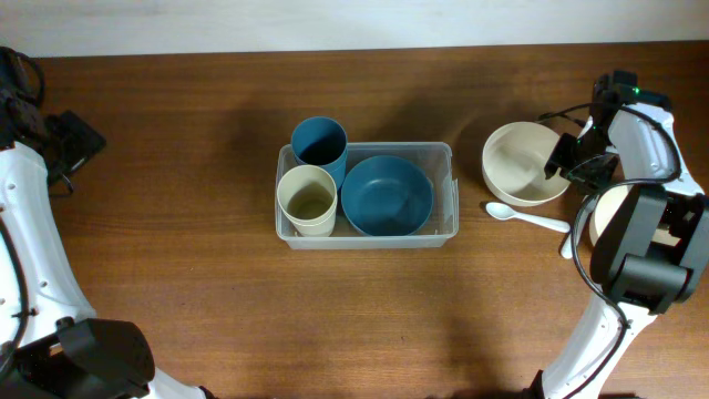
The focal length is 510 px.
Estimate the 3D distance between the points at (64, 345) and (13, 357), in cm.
3.9
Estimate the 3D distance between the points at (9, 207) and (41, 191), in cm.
4.0
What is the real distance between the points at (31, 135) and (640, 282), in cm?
64.3
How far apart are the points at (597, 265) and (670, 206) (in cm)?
9.9
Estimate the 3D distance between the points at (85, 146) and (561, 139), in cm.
73.2
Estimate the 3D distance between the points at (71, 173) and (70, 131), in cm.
5.4
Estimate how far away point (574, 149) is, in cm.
83.1
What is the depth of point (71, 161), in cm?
63.9
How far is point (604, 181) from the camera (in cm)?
83.8
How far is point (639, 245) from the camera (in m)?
0.534
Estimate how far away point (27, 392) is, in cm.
41.3
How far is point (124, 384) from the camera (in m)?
0.464
